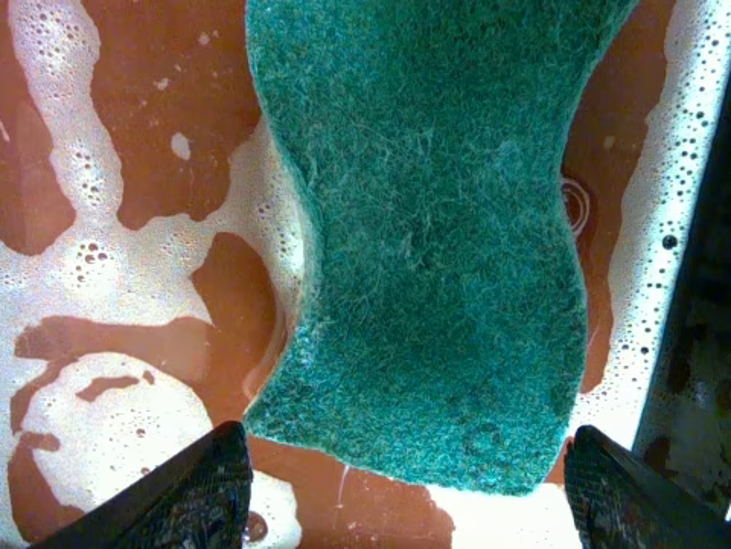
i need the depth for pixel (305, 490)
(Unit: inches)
About 5.2 inches from the camera.
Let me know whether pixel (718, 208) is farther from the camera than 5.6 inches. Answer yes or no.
no
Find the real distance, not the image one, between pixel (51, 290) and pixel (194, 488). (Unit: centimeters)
Close to 7.2 centimeters.
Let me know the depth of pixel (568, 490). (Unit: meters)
About 0.093 meters from the camera.
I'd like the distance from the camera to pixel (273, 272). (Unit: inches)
Maybe 4.5 inches.
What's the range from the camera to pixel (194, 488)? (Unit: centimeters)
7.5 centimeters from the camera.
